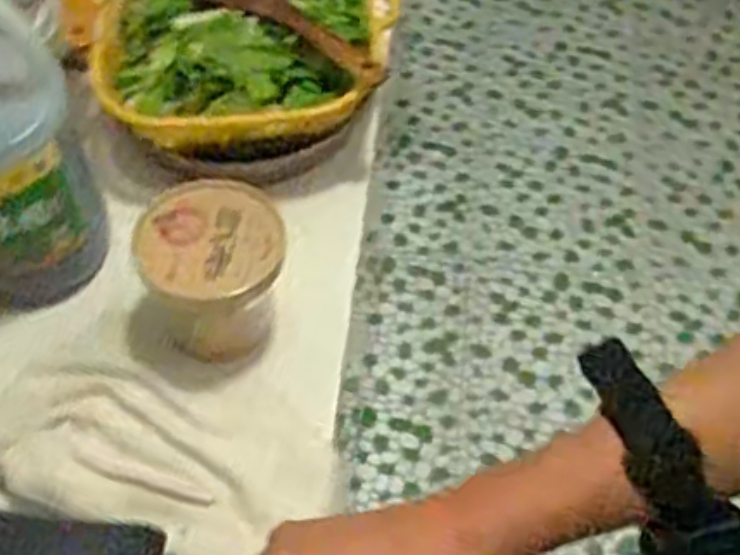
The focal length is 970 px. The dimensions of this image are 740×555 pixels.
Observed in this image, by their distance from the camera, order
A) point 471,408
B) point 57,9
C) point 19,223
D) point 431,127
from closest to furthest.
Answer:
point 19,223 → point 57,9 → point 471,408 → point 431,127

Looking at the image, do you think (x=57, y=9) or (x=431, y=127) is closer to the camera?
(x=57, y=9)

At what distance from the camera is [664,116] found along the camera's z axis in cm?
213.5

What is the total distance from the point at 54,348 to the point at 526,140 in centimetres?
151.2

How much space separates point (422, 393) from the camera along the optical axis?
1.677 meters

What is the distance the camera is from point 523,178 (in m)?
1.995

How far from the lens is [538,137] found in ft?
6.804

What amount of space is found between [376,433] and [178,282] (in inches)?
40.66

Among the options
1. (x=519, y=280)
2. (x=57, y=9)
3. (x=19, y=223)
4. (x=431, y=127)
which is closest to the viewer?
(x=19, y=223)

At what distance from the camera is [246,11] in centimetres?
77.5

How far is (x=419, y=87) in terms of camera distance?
2.159 metres

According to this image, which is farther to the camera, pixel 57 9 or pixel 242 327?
pixel 57 9

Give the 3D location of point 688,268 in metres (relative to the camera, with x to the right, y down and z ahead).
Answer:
(0.595, -0.017, 1.869)

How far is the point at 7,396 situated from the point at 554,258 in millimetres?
1355

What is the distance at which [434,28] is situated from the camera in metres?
2.296

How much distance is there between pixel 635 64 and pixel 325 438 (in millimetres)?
1799

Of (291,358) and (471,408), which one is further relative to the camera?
(471,408)

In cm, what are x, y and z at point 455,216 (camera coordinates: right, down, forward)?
(16.8, -12.0, 193.4)

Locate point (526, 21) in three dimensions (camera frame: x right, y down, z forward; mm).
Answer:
(373, -613, 2338)

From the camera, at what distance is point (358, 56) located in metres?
0.749

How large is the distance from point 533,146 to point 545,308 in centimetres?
42.3

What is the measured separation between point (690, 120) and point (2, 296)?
1.755m

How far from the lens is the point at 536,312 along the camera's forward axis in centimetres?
178.9
